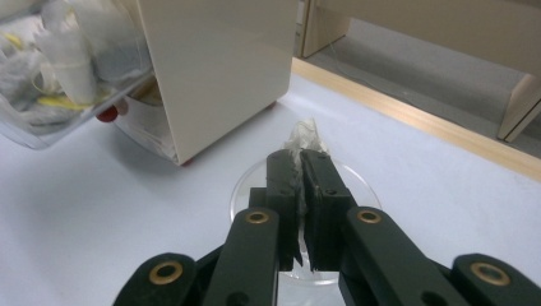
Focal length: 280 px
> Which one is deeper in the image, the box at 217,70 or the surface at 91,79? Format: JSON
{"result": "box at 217,70"}
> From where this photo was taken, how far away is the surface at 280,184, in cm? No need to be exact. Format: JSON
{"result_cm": 9}
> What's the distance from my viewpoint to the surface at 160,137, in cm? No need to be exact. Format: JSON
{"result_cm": 23}
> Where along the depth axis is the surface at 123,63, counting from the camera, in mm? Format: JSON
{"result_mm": 159}
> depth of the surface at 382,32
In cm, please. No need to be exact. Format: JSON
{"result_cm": 213}
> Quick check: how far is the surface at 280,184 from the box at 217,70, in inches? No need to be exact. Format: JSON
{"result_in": 6}
